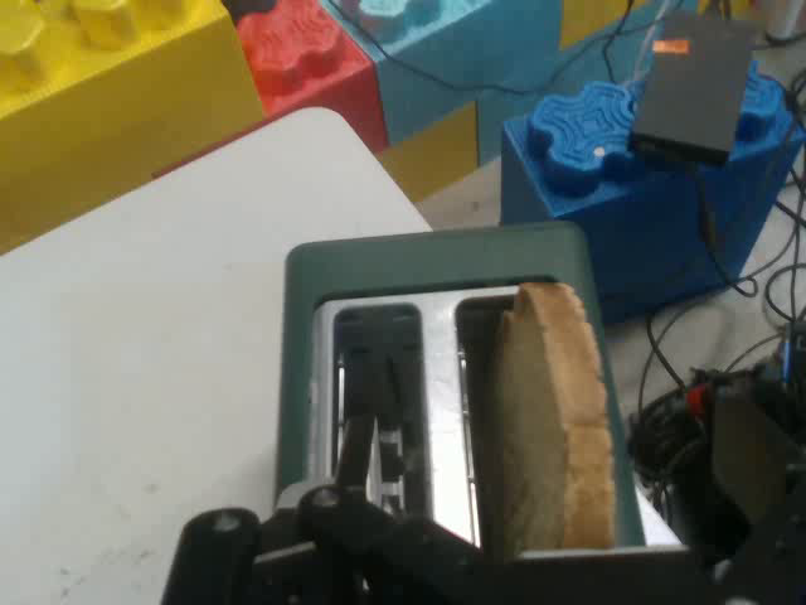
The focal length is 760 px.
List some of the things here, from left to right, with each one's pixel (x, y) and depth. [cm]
- yellow plastic block: [98, 98], 78.1 cm
- red plastic block: [297, 56], 91.8 cm
- yellow plastic block: [440, 155], 114.0 cm
- blue plastic block: [466, 43], 100.9 cm
- bread slice: [547, 483], 23.5 cm
- blue plastic block: [571, 159], 81.2 cm
- blue plastic block: [584, 59], 115.8 cm

